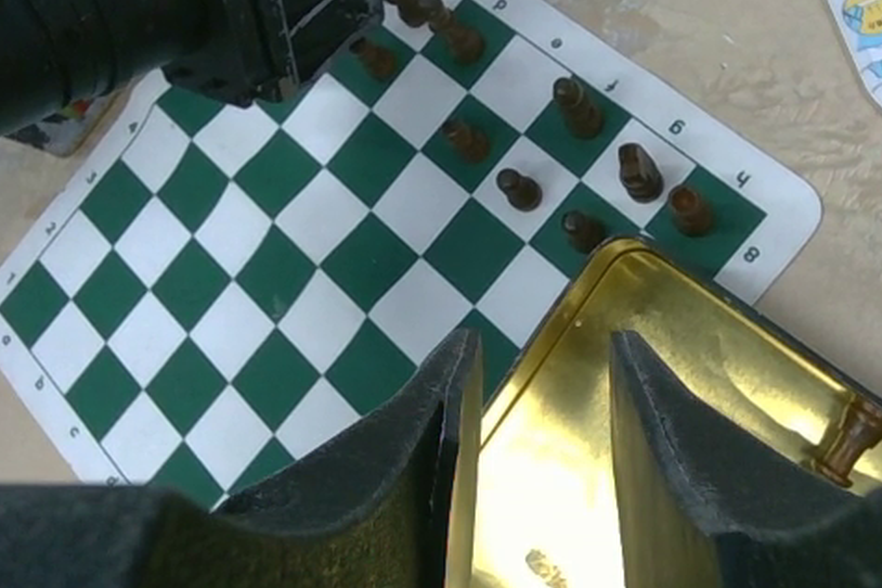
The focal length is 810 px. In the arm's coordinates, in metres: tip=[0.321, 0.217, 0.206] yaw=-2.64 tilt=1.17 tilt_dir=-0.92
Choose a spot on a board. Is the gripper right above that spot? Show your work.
Board: at (268, 247)
Going straight down, the gripper lands at: (701, 416)
Offset right in the image ≈ -0.211 m
Offset up in the image ≈ 0.086 m
Image right, in the arm's axes = (cos(yaw), sin(yaw)) = (cos(-2.64), sin(-2.64)) = (-0.877, -0.481)
Image up, in the arm's axes = (-sin(yaw), cos(yaw)) = (0.481, -0.877)
Move = offset right × image right + offset up × image up = -0.211 × (-0.877, -0.481) + 0.086 × (0.481, -0.877) = (0.226, 0.026) m
Goal = tip + move = (0.321, 0.217) + (0.226, 0.026) = (0.547, 0.243) m
Length of the move = √(0.226² + 0.026²) = 0.227 m
Lined up (within 0.02 m)? 0.227 ≥ 0.02, so no
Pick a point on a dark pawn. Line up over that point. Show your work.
Dark pawn: at (524, 195)
Going straight down, the gripper lands at: (701, 416)
Offset right in the image ≈ -0.072 m
Offset up in the image ≈ 0.097 m
Image right, in the arm's axes = (cos(yaw), sin(yaw)) = (cos(-2.64), sin(-2.64)) = (-0.877, -0.481)
Image up, in the arm's axes = (-sin(yaw), cos(yaw)) = (0.481, -0.877)
Move = offset right × image right + offset up × image up = -0.072 × (-0.877, -0.481) + 0.097 × (0.481, -0.877) = (0.110, -0.050) m
Goal = tip + move = (0.321, 0.217) + (0.110, -0.050) = (0.431, 0.167) m
Length of the move = √(0.110² + (-0.050)²) = 0.121 m
Lined up already (within 0.02 m)? 0.121 ≥ 0.02, so no
